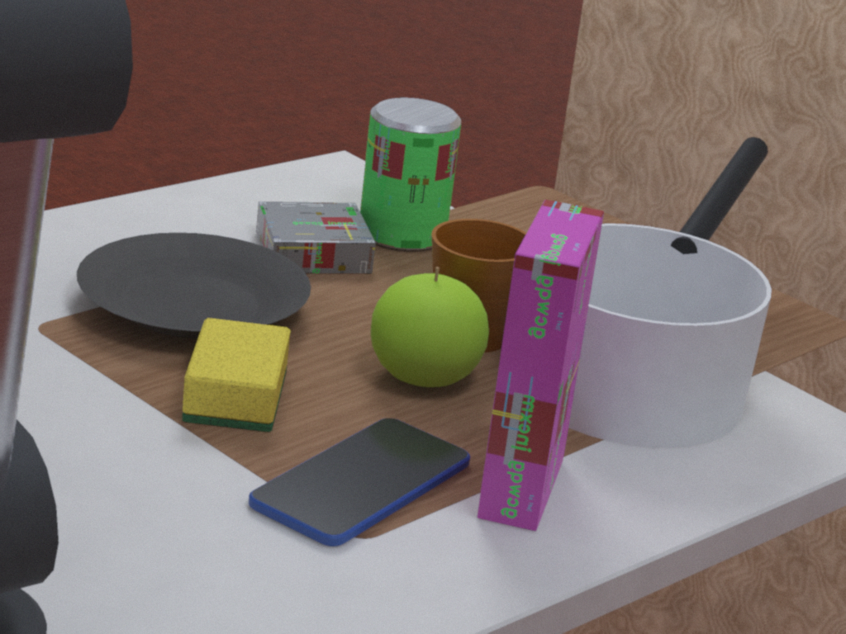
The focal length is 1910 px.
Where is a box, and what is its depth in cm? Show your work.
Pixel: (317, 235)
Edge pixels: (257, 236), (372, 238)
Apparent size = sqrt((372 - 257)^2 + (238 - 236)^2) = 115 px
Actual size ≈ 9.5 cm
Depth = focal length * actual size / apparent size = 1910 * 9.5 / 115 = 157.8 cm
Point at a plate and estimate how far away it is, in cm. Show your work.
Pixel: (192, 281)
Edge pixels: (77, 280), (310, 290)
Apparent size = sqrt((310 - 77)^2 + (290 - 280)^2) = 233 px
Actual size ≈ 17.1 cm
Depth = focal length * actual size / apparent size = 1910 * 17.1 / 233 = 140.2 cm
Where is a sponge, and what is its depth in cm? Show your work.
Pixel: (236, 375)
Edge pixels: (187, 369), (283, 380)
Apparent size = sqrt((283 - 187)^2 + (380 - 369)^2) = 97 px
Actual size ≈ 6.4 cm
Depth = focal length * actual size / apparent size = 1910 * 6.4 / 97 = 126.0 cm
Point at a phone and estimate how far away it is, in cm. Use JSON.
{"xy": [358, 481], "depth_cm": 121.2}
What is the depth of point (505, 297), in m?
1.395
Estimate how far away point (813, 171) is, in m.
1.757
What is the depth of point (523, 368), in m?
1.154
